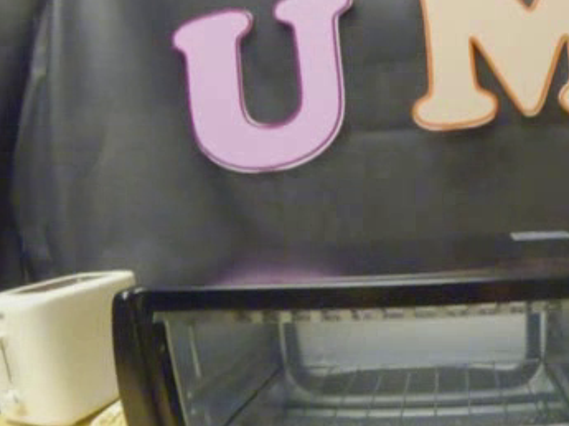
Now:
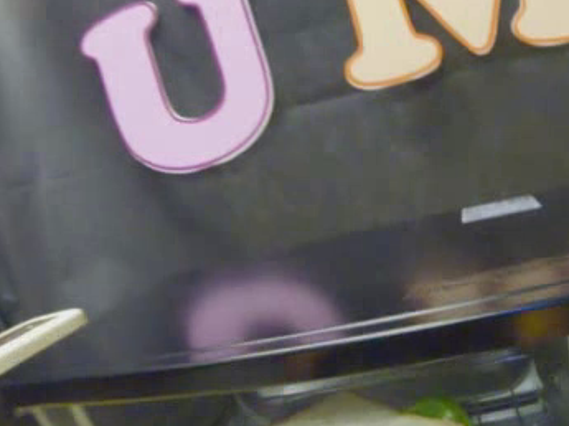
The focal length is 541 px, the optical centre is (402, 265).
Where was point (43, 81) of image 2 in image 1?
[128, 61]
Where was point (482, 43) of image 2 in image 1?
[531, 106]
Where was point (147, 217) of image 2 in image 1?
[199, 204]
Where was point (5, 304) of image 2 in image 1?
[39, 260]
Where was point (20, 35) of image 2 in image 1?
[114, 14]
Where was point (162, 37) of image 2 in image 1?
[252, 45]
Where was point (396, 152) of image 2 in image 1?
[439, 189]
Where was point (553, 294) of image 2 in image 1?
out of view
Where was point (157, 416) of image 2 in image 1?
[235, 355]
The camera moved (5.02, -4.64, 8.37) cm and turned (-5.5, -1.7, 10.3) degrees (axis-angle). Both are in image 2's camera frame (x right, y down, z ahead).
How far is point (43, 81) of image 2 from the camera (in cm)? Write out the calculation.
Match in image 1: (128, 61)
Lens distortion: too large to triangulate
Depth ≈ 65.5 cm
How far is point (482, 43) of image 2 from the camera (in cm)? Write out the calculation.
Match in image 1: (531, 106)
Lens distortion: too large to triangulate
Depth ≈ 57.2 cm
